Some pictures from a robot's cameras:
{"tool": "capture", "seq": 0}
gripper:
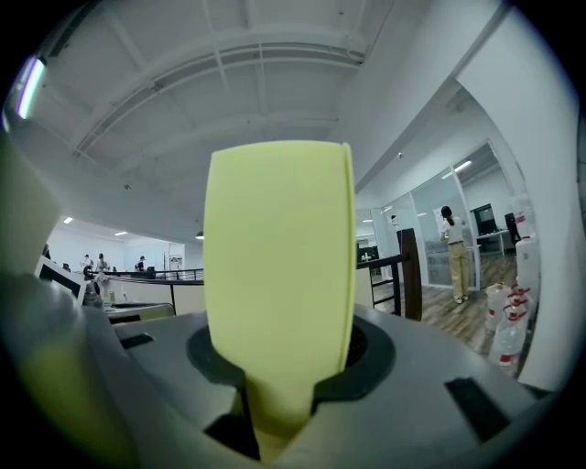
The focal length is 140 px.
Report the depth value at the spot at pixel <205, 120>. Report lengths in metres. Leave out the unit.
1.73
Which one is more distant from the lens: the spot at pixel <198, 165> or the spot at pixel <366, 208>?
spot at pixel <366, 208>
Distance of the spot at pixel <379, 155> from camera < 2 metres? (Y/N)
Y
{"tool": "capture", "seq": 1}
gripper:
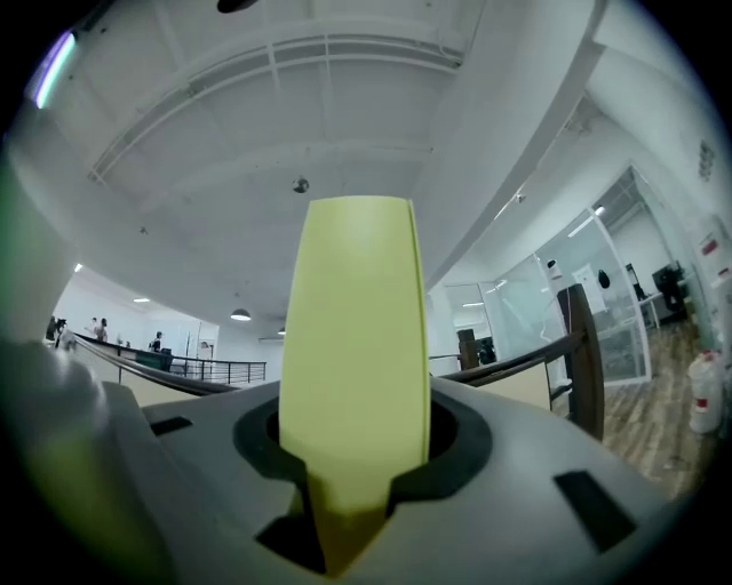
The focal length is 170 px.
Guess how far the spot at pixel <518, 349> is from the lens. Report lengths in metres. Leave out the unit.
2.65
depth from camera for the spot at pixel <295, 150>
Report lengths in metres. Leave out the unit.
1.75
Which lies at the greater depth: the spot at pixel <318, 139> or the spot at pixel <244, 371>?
spot at pixel <244, 371>
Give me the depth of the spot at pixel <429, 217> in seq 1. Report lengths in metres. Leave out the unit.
2.20
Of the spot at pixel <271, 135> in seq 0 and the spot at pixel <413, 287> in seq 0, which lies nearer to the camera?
spot at pixel <413, 287> in seq 0
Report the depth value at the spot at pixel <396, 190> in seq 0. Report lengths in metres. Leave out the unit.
3.02
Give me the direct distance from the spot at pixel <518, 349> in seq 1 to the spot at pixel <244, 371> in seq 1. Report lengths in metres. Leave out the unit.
7.93
